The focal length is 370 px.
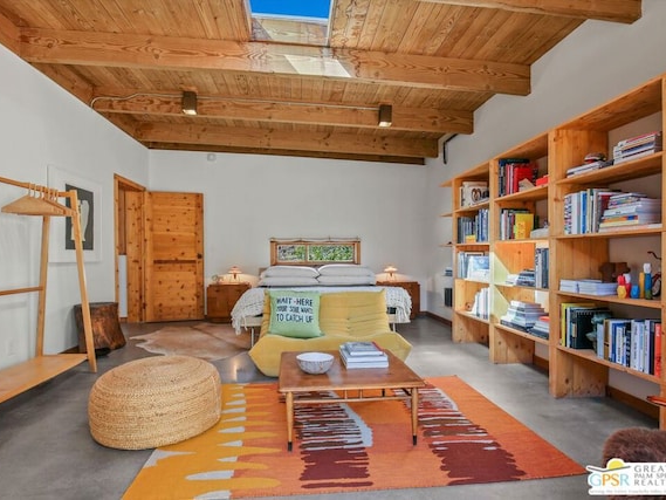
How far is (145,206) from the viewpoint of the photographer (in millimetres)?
5730

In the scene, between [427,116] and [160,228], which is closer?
[427,116]

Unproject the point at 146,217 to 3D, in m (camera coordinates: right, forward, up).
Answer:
(-2.93, 5.73, 0.52)

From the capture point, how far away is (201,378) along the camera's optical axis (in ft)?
7.30

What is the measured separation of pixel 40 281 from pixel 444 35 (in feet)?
13.2

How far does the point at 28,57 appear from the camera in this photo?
299 cm

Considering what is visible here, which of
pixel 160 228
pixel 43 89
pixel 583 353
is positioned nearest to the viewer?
pixel 583 353

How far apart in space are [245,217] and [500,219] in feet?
13.1

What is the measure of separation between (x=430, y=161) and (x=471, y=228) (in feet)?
8.17

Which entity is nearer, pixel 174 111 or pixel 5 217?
pixel 5 217

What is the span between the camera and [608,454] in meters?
1.31

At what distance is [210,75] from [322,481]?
3832 millimetres

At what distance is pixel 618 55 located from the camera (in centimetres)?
271

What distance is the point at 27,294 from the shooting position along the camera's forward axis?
3079 mm

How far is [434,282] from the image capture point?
614cm

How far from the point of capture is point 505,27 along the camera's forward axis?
3.07 m

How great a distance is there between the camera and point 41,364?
112 inches

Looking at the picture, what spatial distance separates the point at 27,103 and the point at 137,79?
45.2 inches

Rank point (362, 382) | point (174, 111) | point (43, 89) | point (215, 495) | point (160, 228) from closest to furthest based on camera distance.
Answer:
point (215, 495) → point (362, 382) → point (43, 89) → point (174, 111) → point (160, 228)

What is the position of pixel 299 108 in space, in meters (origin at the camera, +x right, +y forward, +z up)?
(-0.43, 4.61, 1.76)

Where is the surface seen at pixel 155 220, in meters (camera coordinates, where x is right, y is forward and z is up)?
(-2.85, 5.83, 0.47)

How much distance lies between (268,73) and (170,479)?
310 cm

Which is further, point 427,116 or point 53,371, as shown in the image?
point 427,116
